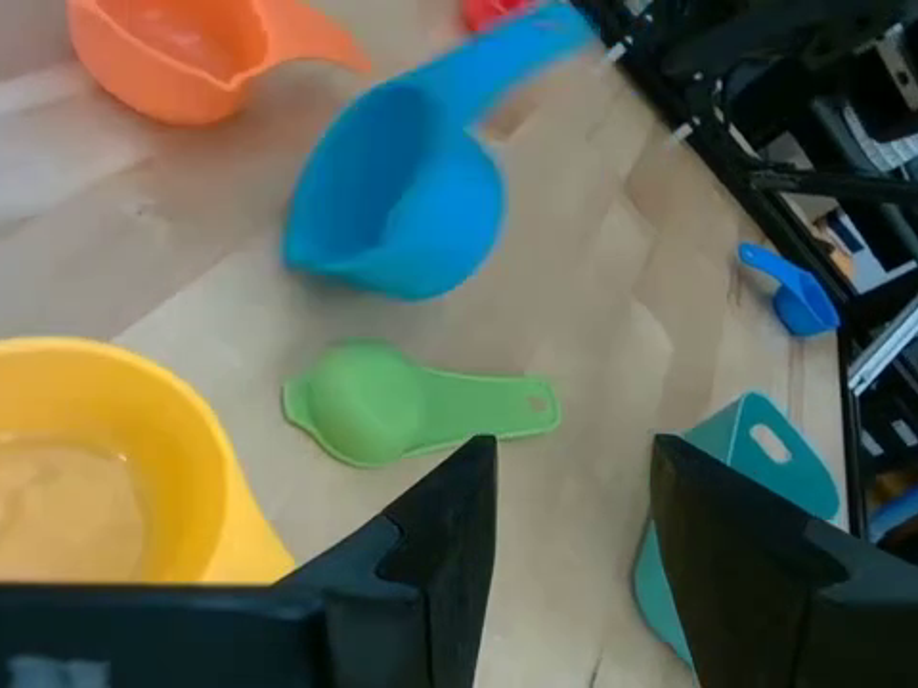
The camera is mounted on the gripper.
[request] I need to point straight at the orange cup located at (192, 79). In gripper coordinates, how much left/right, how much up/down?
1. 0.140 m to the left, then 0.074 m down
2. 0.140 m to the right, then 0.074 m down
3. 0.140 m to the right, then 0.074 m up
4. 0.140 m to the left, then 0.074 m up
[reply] 4.
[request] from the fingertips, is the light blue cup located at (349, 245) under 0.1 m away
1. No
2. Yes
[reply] 1.
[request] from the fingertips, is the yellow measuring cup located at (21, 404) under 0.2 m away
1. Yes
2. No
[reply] 1.
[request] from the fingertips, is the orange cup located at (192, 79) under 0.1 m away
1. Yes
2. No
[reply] 2.
